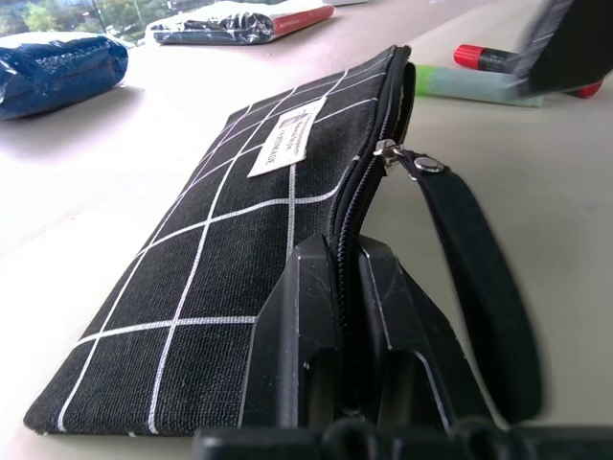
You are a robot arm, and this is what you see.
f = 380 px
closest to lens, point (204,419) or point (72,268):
Point (204,419).
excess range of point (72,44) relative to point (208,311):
24.5 cm.
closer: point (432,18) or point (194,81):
Point (194,81).
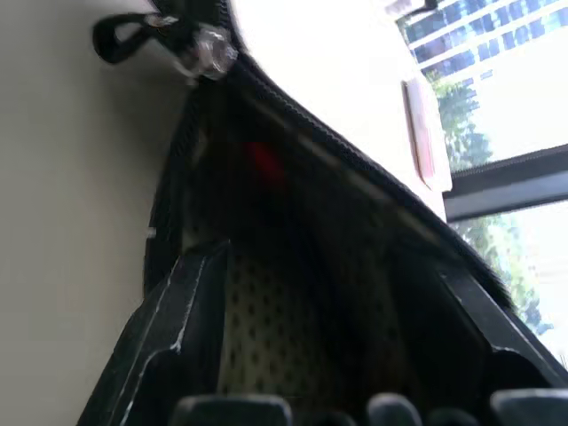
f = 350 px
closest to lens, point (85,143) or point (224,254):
Point (224,254).
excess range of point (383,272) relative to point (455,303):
3.4 cm.
